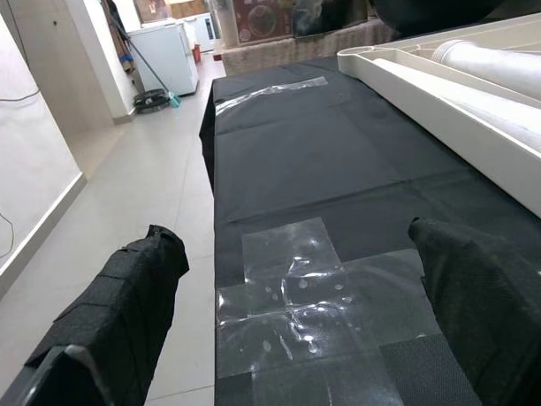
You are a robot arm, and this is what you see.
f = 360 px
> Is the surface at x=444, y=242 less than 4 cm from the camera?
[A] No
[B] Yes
A
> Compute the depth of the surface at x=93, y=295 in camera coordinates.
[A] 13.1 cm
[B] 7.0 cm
B
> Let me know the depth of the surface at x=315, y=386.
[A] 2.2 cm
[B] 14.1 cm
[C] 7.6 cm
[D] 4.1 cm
B
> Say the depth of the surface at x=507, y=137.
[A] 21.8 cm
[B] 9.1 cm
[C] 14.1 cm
A
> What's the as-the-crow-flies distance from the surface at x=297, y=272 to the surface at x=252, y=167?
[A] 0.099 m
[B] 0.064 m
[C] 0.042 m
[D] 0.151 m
D
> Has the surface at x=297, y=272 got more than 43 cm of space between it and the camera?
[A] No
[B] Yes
A
